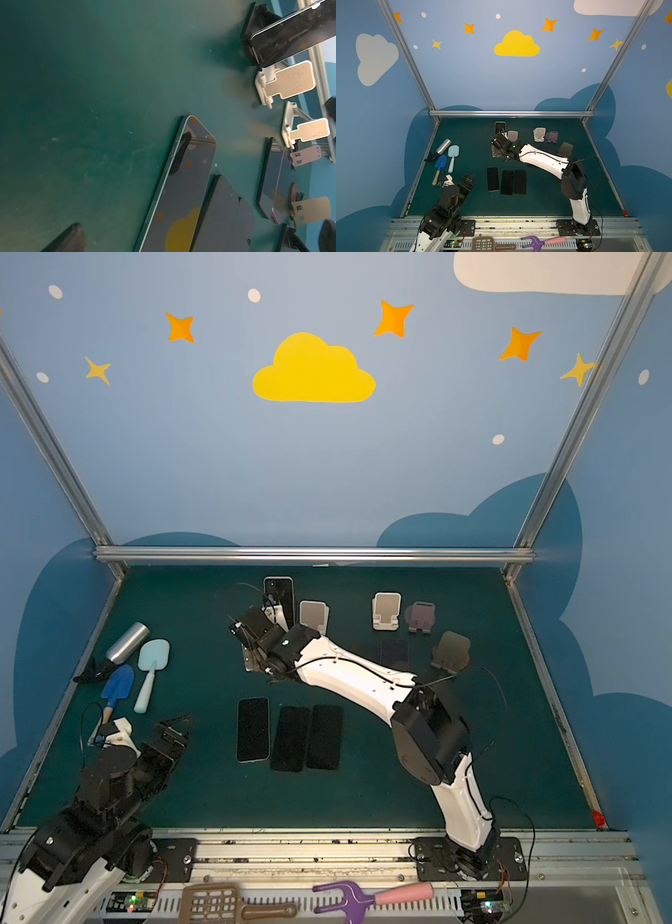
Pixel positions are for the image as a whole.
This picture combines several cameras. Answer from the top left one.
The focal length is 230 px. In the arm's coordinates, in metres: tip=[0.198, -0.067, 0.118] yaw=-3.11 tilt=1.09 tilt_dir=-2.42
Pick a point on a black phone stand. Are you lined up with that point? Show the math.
Black phone stand: at (257, 17)
Spot straight below the gripper: (65, 191)
Error right in the image ~ 0.325 m
Error up in the image ~ 0.230 m
Image right, in the arm's axes = (cos(yaw), sin(yaw)) = (cos(-3.11), sin(-3.11)) = (-1.000, -0.032)
Image up, in the arm's axes = (-sin(yaw), cos(yaw)) = (0.032, -1.000)
Move = error right * image right + error up * image up = 0.325 * (-1.000, -0.032) + 0.230 * (0.032, -1.000) = (-0.318, -0.240) m
New position = tip + move = (0.198, -0.067) + (-0.318, -0.240) = (-0.120, -0.307) m
Distance to move = sqrt((-0.318)**2 + (-0.240)**2) = 0.398 m
Lined up (within 0.02 m)? 0.398 >= 0.02, so no
